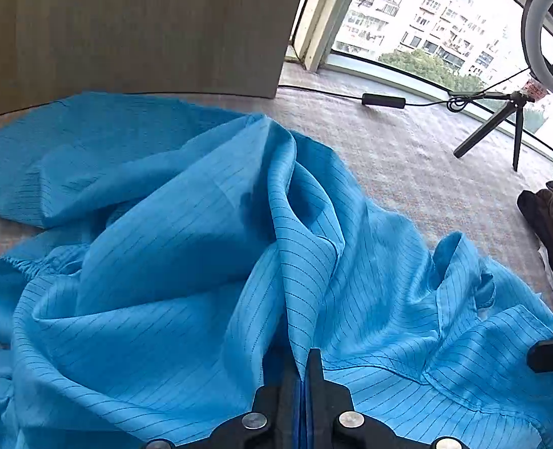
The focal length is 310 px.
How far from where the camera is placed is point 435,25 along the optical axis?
1.407 feet

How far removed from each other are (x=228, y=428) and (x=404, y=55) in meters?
0.623

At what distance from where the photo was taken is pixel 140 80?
338 mm

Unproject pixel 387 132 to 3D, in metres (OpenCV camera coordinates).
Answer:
(0.154, -0.136, 0.411)

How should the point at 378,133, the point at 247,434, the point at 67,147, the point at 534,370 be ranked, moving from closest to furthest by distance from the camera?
the point at 247,434
the point at 534,370
the point at 67,147
the point at 378,133

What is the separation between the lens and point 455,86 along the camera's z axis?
21.31 inches

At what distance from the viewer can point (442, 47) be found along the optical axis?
0.467 meters

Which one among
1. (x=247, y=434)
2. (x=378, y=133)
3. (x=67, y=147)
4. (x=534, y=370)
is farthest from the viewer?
(x=378, y=133)

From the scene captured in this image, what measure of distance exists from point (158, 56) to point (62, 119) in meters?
0.134

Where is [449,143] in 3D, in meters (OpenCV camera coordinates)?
(0.283, -0.146, 0.451)

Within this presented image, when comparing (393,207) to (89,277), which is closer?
(89,277)

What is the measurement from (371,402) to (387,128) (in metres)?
0.388

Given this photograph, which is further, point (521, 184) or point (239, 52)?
point (521, 184)

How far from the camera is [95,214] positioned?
8.43 inches

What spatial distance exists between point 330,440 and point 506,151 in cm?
70.5

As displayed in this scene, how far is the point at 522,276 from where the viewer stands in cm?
32.4

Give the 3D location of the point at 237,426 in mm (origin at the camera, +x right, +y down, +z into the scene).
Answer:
(-10, 47, 62)

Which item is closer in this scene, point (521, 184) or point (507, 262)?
point (507, 262)

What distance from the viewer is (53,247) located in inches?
7.72

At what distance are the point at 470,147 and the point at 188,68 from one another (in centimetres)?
43.3

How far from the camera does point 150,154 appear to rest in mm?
276

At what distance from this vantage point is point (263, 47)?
0.337 m

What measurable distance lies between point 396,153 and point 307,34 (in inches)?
9.39
